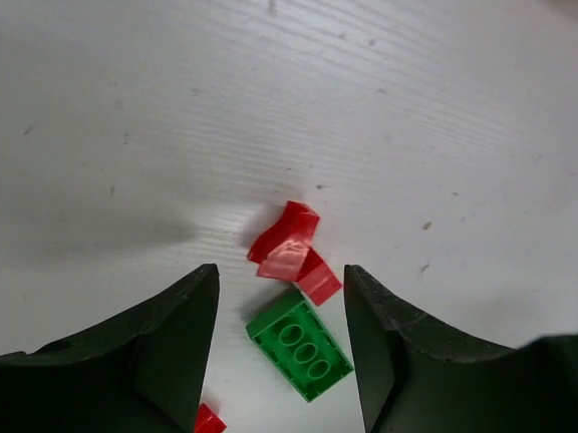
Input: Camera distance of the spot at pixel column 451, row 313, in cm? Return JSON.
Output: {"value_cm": 24.6}
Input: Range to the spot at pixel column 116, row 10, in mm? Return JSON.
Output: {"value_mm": 126}
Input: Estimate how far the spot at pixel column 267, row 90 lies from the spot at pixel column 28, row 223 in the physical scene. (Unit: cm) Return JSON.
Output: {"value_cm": 9.9}
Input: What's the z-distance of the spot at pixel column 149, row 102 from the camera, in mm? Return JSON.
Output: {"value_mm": 140}
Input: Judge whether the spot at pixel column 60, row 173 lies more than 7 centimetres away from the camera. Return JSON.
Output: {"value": true}
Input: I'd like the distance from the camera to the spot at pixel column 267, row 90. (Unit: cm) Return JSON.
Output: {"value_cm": 15.3}
